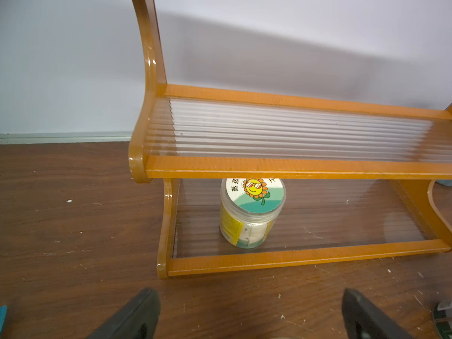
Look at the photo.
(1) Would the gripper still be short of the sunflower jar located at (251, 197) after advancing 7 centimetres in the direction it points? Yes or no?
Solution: yes
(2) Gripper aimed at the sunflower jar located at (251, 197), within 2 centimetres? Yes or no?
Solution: no
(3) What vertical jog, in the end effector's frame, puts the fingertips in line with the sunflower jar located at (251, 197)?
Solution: 3.1 centimetres down
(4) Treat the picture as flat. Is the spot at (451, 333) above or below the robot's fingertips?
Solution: below
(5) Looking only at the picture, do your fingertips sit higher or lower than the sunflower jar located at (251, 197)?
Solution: lower
